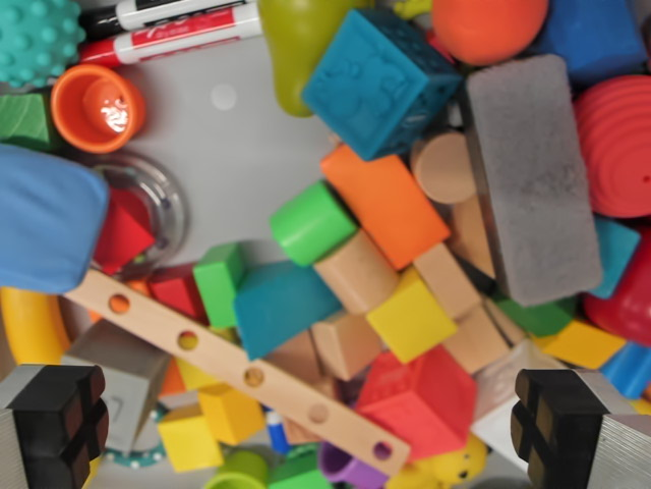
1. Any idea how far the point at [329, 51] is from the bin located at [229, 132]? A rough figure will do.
Approximately 10 centimeters.
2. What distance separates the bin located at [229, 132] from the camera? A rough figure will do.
Approximately 34 centimeters.
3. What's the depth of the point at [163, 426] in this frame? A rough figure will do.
Approximately 39 centimeters.
